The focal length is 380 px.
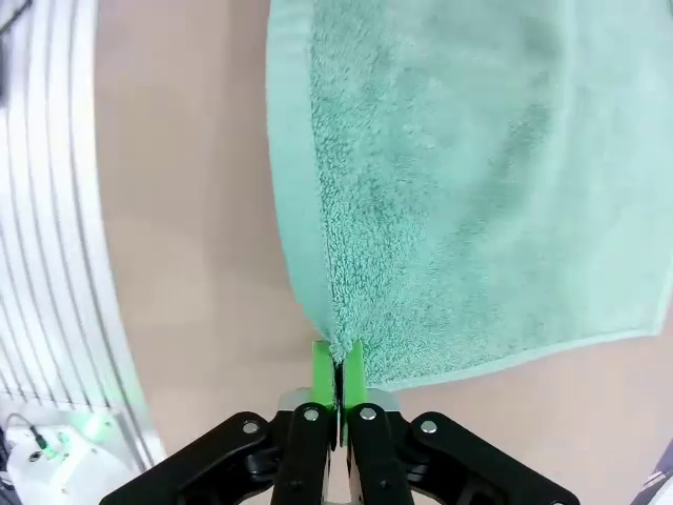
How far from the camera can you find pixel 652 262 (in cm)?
20.2

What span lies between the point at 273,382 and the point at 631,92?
0.945ft

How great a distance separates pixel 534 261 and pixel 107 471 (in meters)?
0.506

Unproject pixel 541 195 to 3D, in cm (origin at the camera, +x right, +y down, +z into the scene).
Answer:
(10.7, -3.5, 17.9)

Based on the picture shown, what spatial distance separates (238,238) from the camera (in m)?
0.192

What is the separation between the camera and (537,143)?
0.167m

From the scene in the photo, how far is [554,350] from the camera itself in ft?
0.740

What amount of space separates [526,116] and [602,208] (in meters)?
0.090

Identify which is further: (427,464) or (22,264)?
(22,264)

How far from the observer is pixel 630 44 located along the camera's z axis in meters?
0.154

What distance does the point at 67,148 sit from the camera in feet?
0.932

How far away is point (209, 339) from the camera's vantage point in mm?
209

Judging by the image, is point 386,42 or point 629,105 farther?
point 629,105

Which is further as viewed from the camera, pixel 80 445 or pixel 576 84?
pixel 80 445

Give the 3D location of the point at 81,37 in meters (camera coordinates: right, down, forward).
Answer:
(-0.239, -0.209, 0.251)

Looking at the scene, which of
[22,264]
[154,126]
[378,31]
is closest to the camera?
[378,31]

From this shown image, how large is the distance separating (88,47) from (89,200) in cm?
14.6

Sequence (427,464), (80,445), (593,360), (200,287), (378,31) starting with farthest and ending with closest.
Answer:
(80,445) → (593,360) → (200,287) → (378,31) → (427,464)

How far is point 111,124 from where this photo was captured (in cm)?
16.5

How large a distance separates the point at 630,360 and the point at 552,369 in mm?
99

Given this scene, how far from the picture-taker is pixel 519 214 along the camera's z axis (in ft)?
0.591

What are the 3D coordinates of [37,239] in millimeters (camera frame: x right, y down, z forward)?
(-312, -23, 307)

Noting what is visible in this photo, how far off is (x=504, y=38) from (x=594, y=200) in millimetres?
113
